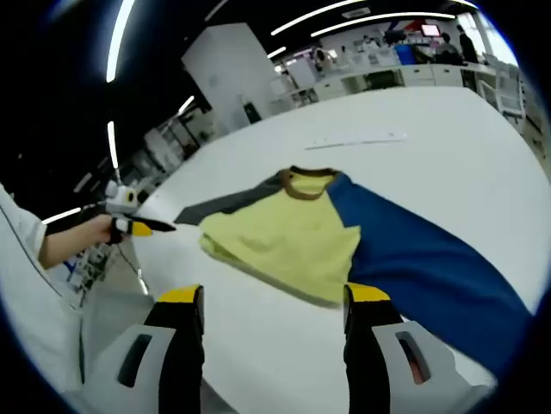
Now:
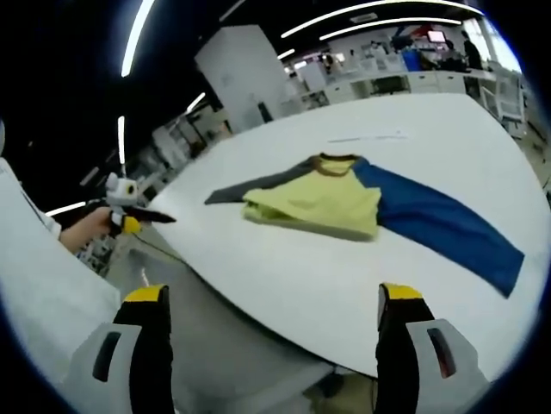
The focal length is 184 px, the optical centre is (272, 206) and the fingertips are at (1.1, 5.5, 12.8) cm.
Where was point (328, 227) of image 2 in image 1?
[283, 282]
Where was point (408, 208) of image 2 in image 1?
[397, 259]
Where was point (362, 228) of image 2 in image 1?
[325, 293]
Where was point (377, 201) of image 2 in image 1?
[353, 250]
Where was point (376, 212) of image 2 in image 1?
[349, 268]
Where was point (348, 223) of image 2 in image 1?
[309, 283]
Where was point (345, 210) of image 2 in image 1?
[309, 260]
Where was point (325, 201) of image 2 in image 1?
[285, 242]
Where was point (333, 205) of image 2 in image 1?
[295, 249]
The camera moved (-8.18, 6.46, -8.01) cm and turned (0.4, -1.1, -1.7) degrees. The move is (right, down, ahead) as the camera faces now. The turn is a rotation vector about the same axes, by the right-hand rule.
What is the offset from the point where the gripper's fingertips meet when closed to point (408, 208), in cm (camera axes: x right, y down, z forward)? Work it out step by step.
Same point in image 1: (397, 259)
Lens distortion: too large to triangulate
Estimated depth ≈ 24.6 cm
Right of the camera ≈ 22.7 cm
Down from the camera ≈ 0.2 cm
Offset = (right, down, depth) − fingertips = (22.7, 0.2, 24.6) − (1.1, 5.5, 12.8) = (21.6, -5.3, 11.8) cm
Between the fingers? no
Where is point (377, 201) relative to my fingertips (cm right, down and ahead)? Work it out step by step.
Same point in image 1: (353, 250)
Lens distortion: too large to triangulate
Estimated depth ≈ 27.4 cm
Right of the camera ≈ 17.7 cm
Down from the camera ≈ -0.9 cm
Offset = (right, down, depth) − fingertips = (17.7, -0.9, 27.4) − (1.1, 5.5, 12.8) = (16.6, -6.4, 14.6) cm
Between the fingers? no
